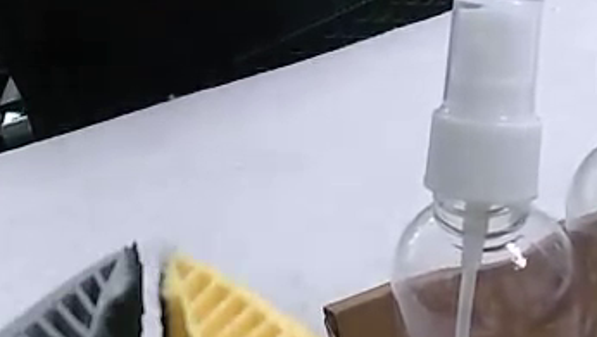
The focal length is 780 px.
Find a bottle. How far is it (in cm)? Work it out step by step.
Pixel: (482, 272)
Edges: (395, 264), (573, 264)
Apparent size = 573 − 395 = 178 px
Physical size ≈ 4.0 cm
Depth = focal length × physical size / apparent size = 780 × 4.0 / 178 = 17.5 cm
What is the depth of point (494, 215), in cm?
17.3
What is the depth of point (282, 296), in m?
0.320
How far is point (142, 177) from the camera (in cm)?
41.7
